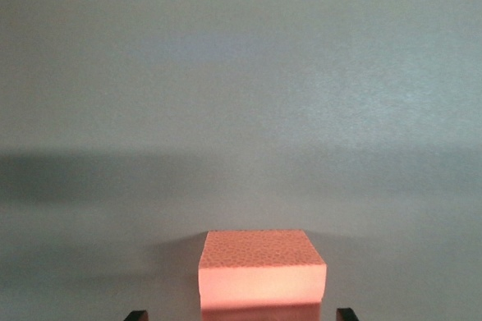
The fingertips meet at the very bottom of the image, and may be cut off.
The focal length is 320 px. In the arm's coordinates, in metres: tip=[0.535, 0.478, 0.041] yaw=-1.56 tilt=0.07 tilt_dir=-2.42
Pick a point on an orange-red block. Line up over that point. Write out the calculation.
Orange-red block: at (260, 287)
Where the gripper would land: (243, 313)
Offset right in the image ≈ 0.007 m
Offset up in the image ≈ 0.024 m
Image right, in the arm's axes = (cos(yaw), sin(yaw)) = (cos(-1.56), sin(-1.56)) = (0.011, -1.000)
Image up, in the arm's axes = (-sin(yaw), cos(yaw)) = (1.000, 0.011)
Move = offset right × image right + offset up × image up = 0.007 × (0.011, -1.000) + 0.024 × (1.000, 0.011) = (0.024, -0.007) m
New position = tip + move = (0.535, 0.478) + (0.024, -0.007) = (0.559, 0.471) m
Length of the move = √(0.024² + (-0.007)²) = 0.025 m
Already lined up (within 0.02 m)? 0.025 ≥ 0.02, so no
